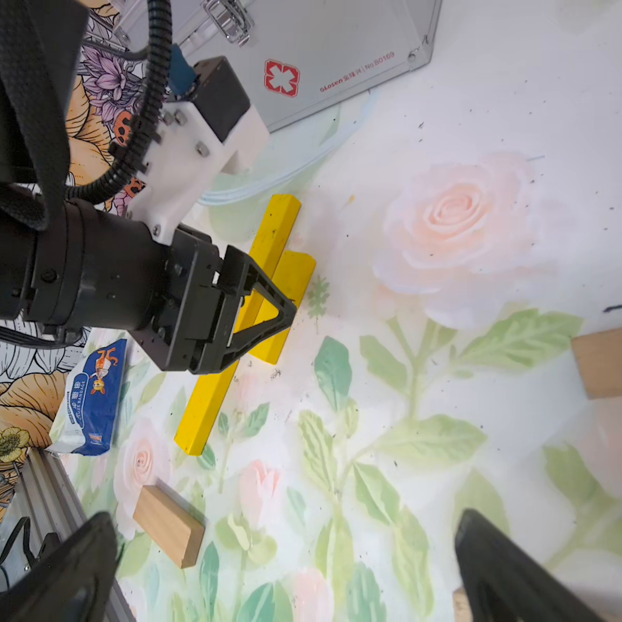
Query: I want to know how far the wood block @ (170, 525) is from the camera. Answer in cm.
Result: 30.2 cm
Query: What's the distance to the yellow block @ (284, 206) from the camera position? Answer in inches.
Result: 12.9 in
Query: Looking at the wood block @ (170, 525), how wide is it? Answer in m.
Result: 0.038 m
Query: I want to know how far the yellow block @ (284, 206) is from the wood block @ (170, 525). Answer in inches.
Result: 11.2 in
